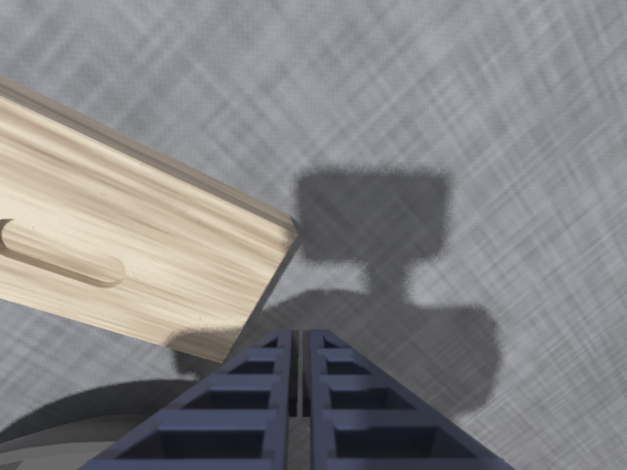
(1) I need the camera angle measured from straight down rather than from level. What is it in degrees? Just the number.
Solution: 25
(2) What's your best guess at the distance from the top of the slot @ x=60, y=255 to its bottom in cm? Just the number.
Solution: 0.3
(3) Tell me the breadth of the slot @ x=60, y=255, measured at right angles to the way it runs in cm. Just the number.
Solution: 1.0
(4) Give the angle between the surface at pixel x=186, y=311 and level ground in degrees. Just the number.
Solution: 0
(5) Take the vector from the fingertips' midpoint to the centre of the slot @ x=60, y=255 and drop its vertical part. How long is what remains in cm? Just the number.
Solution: 5.4
